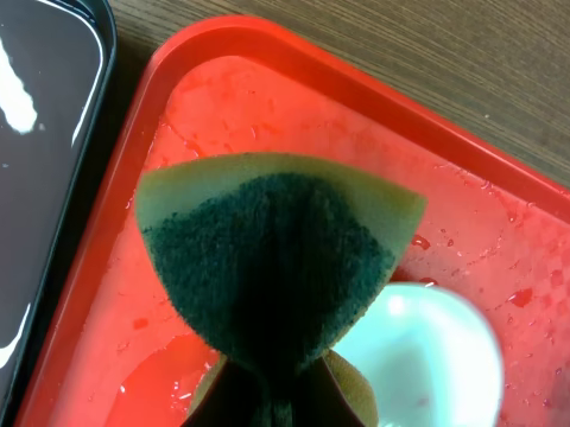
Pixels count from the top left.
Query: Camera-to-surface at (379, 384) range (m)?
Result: 0.243
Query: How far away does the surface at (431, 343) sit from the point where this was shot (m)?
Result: 0.245
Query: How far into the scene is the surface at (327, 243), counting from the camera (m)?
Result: 0.071
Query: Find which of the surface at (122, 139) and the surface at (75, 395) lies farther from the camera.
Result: surface at (75, 395)
